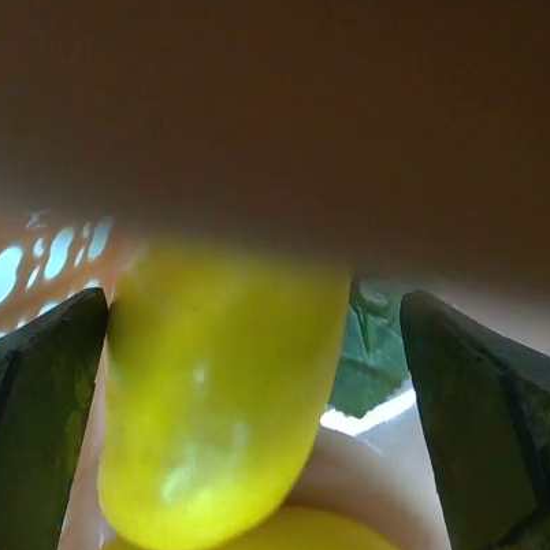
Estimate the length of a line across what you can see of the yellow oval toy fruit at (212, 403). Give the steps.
Actual size ≈ 5.6 cm
Opposite edges: (105, 388), (318, 419)
Size in the image = √((318 - 105)² + (419 - 388)²) = 215 px
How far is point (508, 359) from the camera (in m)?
0.09
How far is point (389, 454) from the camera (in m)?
0.19
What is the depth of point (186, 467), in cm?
13.1
